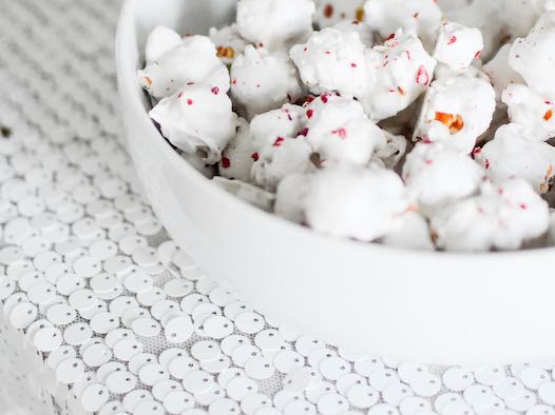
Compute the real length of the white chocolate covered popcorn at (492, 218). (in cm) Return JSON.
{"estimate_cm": 2.7}
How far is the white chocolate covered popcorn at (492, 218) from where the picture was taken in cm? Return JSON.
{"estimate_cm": 38.3}
